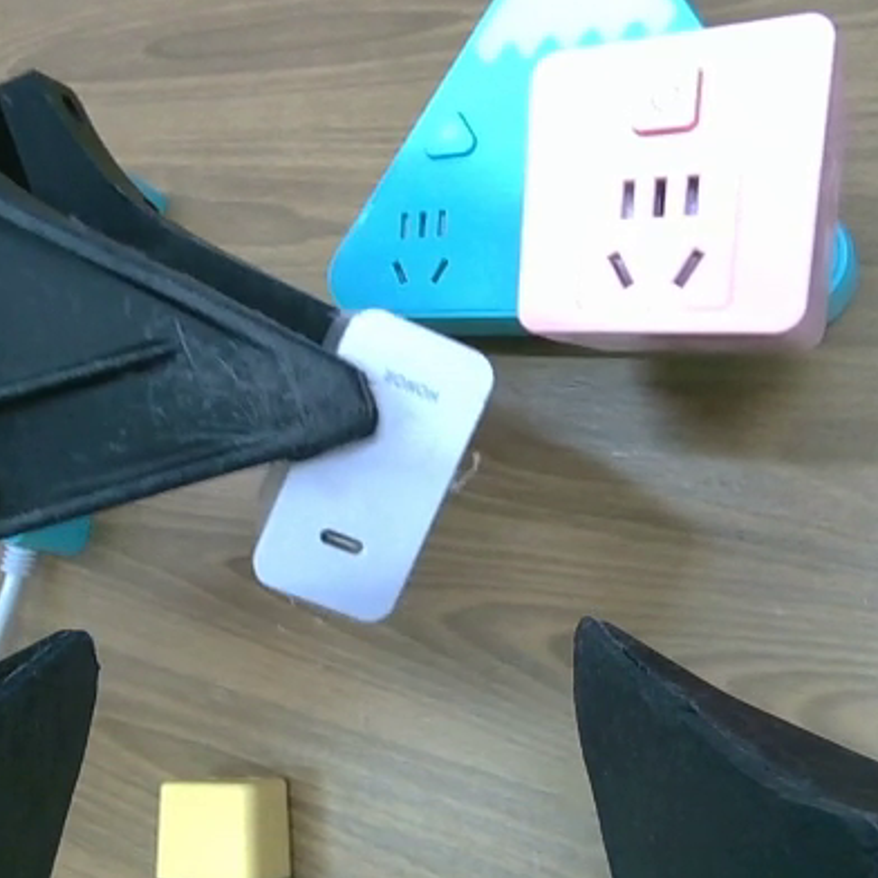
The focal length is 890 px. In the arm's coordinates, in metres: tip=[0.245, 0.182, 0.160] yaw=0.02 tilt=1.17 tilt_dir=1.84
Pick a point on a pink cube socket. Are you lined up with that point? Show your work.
Pink cube socket: pixel (684, 153)
Where the gripper would land if lowered straight down: (574, 683)
Error right in the picture: about 0.059 m
Error up in the picture: about 0.098 m
Picture right, in the arm's axes = (cos(yaw), sin(yaw)) = (cos(0.02), sin(0.02)) = (1.000, 0.020)
Picture up, in the arm's axes = (-sin(yaw), cos(yaw)) = (-0.020, 1.000)
Move = error right * picture right + error up * picture up = 0.059 * (1.000, 0.020) + 0.098 * (-0.020, 1.000) = (0.057, 0.099) m
Target = tip + move = (0.245, 0.182) + (0.057, 0.099) = (0.302, 0.281) m
Distance to move = sqrt(0.057^2 + 0.099^2) = 0.114 m
Lined up (within 0.02 m)? 0.114 >= 0.02, so no
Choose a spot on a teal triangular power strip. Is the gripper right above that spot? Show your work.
Teal triangular power strip: pixel (426, 254)
Where the gripper would land if lowered straight down: (574, 683)
Error right in the picture: about -0.024 m
Error up in the picture: about 0.129 m
Picture right, in the arm's axes = (cos(yaw), sin(yaw)) = (cos(0.02), sin(0.02)) = (1.000, 0.020)
Picture up, in the arm's axes = (-sin(yaw), cos(yaw)) = (-0.020, 1.000)
Move = error right * picture right + error up * picture up = -0.024 * (1.000, 0.020) + 0.129 * (-0.020, 1.000) = (-0.027, 0.129) m
Target = tip + move = (0.245, 0.182) + (-0.027, 0.129) = (0.218, 0.311) m
Distance to move = sqrt((-0.027)^2 + 0.129^2) = 0.132 m
Lined up (within 0.02 m)? 0.132 >= 0.02, so no
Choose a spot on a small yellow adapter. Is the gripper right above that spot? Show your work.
Small yellow adapter: pixel (220, 861)
Where the gripper would land if lowered straight down: (574, 683)
Error right in the picture: about -0.110 m
Error up in the picture: about -0.053 m
Picture right, in the arm's axes = (cos(yaw), sin(yaw)) = (cos(0.02), sin(0.02)) = (1.000, 0.020)
Picture up, in the arm's axes = (-sin(yaw), cos(yaw)) = (-0.020, 1.000)
Move = error right * picture right + error up * picture up = -0.110 * (1.000, 0.020) + (-0.053) * (-0.020, 1.000) = (-0.109, -0.055) m
Target = tip + move = (0.245, 0.182) + (-0.109, -0.055) = (0.136, 0.127) m
Distance to move = sqrt((-0.109)^2 + (-0.055)^2) = 0.122 m
Lined up (within 0.02 m)? 0.122 >= 0.02, so no
